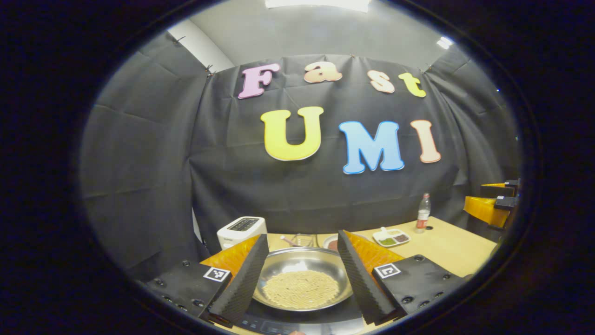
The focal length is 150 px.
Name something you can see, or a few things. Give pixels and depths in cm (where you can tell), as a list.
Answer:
- black induction cooktop [302,321]
- steel pot [297,260]: 37.6 cm

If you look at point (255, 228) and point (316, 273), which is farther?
point (255, 228)

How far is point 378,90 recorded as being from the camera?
2.473 feet

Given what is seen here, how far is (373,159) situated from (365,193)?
0.692 feet

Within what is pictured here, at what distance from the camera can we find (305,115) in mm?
794

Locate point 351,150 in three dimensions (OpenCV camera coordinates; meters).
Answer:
(0.286, -0.113, 0.754)

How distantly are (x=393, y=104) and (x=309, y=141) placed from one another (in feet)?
2.12

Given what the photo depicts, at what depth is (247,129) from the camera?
81.7 cm

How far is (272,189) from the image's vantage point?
2.552 ft

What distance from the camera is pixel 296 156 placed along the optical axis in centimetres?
77.5

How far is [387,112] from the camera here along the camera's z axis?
2.432ft

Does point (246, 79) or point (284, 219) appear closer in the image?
point (284, 219)

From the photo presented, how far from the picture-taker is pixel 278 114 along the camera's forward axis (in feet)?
2.66

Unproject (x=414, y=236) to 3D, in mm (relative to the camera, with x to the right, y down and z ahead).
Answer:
(570, 370, 486)

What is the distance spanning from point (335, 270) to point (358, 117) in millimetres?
840

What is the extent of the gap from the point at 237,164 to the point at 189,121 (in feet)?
1.69

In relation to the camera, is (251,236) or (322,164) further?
(322,164)

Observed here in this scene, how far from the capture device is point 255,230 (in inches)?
19.82
